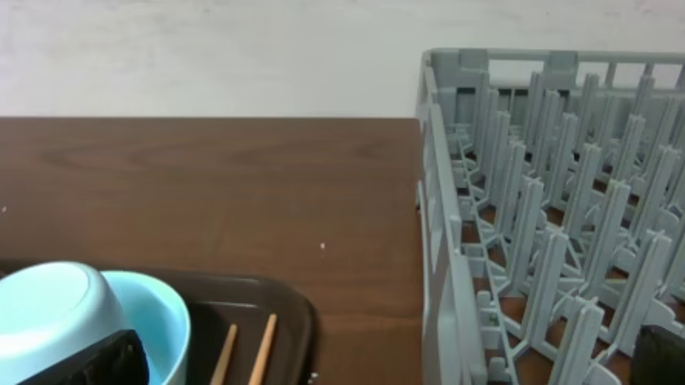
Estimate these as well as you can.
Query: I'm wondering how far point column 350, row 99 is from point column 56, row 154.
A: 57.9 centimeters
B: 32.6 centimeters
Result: B
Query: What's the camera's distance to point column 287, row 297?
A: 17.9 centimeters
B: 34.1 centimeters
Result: B
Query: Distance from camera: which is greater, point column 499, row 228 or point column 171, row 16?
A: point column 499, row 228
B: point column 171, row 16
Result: B
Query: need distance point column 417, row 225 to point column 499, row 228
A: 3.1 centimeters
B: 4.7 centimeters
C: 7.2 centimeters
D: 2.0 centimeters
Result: C
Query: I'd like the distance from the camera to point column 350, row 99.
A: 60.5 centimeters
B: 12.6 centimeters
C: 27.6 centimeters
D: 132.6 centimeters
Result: A
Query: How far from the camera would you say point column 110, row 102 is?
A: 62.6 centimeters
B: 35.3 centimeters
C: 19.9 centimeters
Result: A
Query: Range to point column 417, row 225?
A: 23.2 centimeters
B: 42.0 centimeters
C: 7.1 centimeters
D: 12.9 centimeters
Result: B
